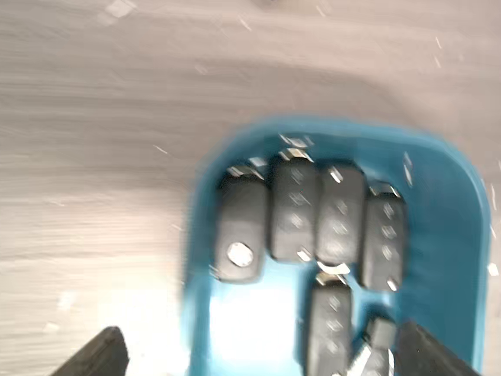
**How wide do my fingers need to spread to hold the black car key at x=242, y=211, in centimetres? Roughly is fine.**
About 3 centimetres

